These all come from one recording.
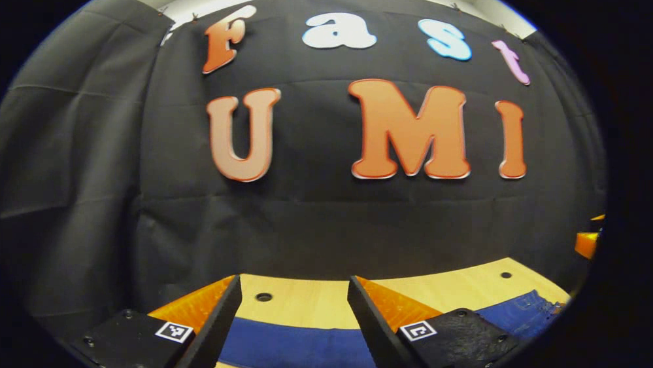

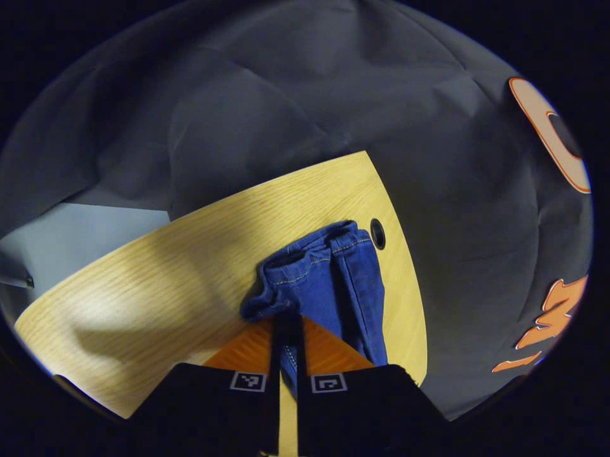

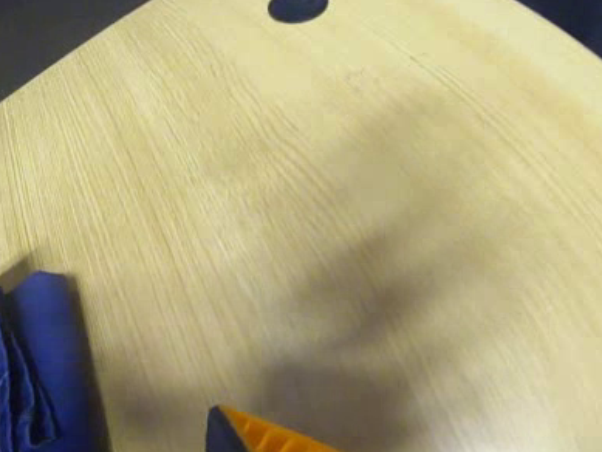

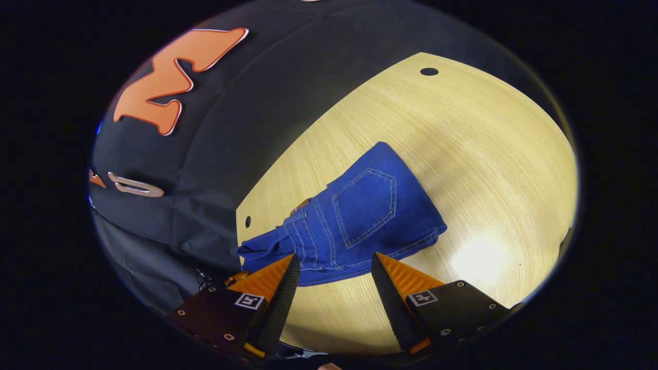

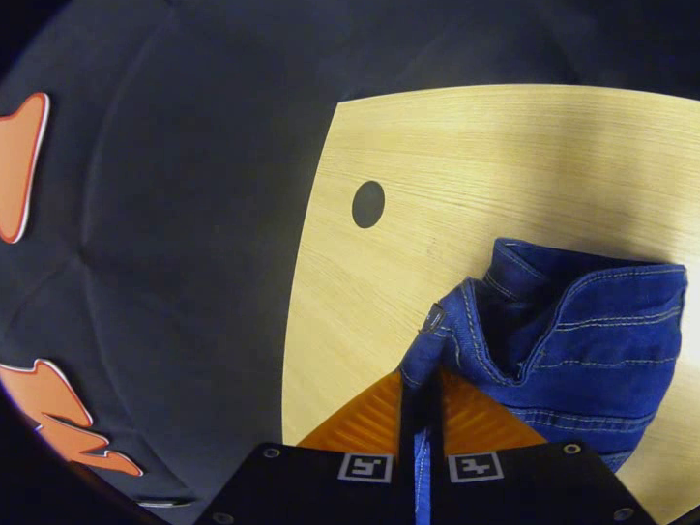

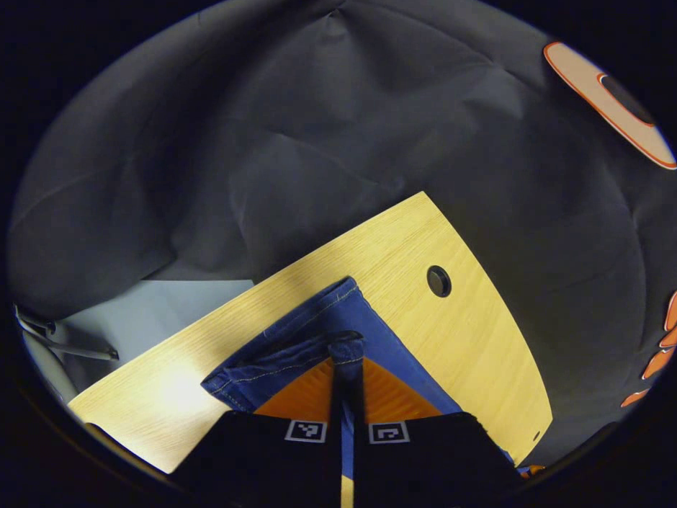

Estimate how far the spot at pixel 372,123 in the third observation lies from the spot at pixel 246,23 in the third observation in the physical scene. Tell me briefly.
That's roughly 173 mm.
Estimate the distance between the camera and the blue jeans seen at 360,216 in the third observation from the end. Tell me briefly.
About 246 mm.
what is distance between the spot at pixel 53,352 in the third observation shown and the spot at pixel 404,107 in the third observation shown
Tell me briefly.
285 mm
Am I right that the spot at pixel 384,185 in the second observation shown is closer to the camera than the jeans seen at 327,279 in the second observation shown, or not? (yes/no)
No.
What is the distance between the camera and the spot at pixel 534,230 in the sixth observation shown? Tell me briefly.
Depth: 309 mm.
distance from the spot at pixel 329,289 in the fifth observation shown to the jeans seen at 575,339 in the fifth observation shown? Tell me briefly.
My estimate is 295 mm.
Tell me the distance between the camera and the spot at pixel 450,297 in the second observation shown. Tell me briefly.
Somewhere near 414 mm.
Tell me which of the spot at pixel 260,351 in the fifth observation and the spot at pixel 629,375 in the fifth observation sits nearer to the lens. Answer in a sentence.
The spot at pixel 629,375 in the fifth observation is the nearer one.
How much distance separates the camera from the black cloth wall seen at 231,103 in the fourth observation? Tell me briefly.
Depth: 301 mm.
